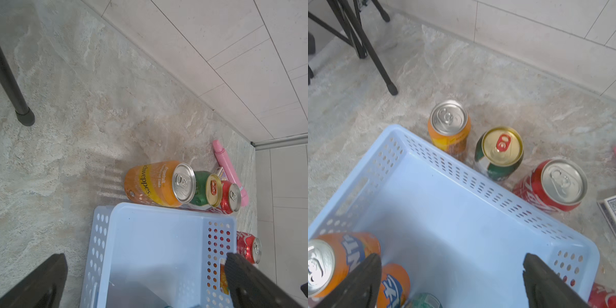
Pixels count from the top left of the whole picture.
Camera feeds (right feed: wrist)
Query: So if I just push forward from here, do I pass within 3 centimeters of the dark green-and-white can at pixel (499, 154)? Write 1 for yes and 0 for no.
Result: 0
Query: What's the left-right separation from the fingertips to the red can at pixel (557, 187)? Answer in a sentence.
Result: Lining my fingers up with the red can at pixel (557, 187) takes a sideways move of 12.8 centimeters to the right.
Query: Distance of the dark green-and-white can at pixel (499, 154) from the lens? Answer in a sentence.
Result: From the viewpoint of this photo, the dark green-and-white can at pixel (499, 154) is 23.0 centimeters away.
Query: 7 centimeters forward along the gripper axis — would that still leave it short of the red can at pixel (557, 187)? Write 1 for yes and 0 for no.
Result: 1
